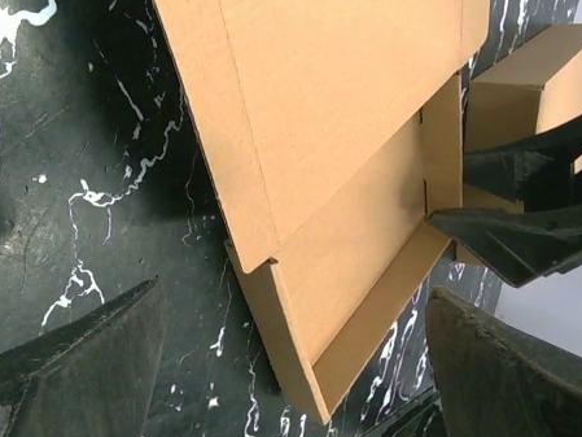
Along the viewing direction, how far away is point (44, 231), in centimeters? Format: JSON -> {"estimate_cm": 16.8}
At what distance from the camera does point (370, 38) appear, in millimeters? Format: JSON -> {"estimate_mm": 226}
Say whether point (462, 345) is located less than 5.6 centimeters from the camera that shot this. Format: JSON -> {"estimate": false}
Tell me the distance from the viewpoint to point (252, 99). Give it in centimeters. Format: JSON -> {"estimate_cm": 17.5}
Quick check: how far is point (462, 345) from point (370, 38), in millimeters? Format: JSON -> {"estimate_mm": 157}
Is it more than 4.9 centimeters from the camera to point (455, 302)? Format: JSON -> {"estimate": true}
